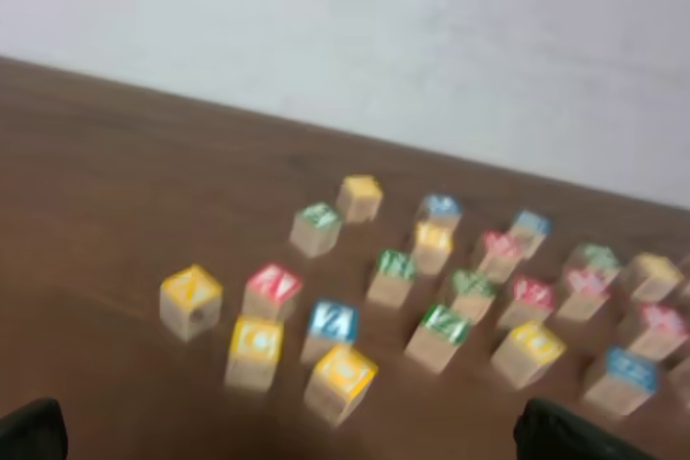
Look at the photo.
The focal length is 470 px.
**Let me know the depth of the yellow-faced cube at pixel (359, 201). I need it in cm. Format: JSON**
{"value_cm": 43.3}

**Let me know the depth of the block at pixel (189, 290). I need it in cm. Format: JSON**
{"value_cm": 30.8}

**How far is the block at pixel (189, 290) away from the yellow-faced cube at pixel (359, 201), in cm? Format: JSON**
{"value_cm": 19.6}

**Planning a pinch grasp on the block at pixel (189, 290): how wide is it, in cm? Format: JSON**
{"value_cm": 4.6}

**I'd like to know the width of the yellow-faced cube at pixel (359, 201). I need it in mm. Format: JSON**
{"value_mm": 36}

